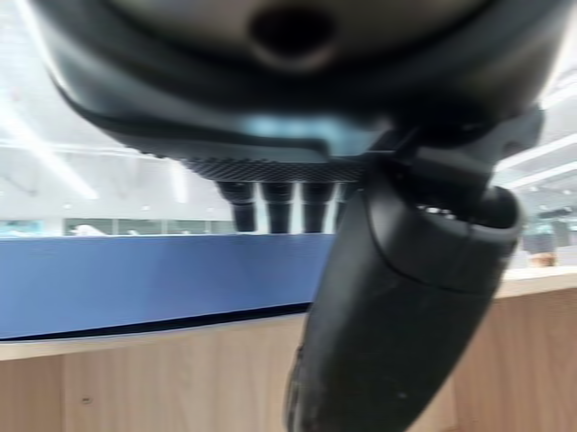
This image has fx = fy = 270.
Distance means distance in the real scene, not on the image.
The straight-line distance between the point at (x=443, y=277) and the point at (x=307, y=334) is 4.0 centimetres.
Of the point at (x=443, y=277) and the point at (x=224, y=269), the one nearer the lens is the point at (x=443, y=277).
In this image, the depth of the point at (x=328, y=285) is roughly 6.7 centimetres.
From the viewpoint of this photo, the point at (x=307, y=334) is 7.6 centimetres away.
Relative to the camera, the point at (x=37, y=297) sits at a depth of 9.4 centimetres.
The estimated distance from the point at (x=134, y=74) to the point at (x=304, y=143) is 3.3 centimetres.
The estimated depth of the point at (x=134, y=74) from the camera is 4.8 centimetres.
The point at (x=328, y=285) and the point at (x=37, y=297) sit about 10.3 centimetres from each other.
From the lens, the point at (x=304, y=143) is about 6.1 centimetres away.
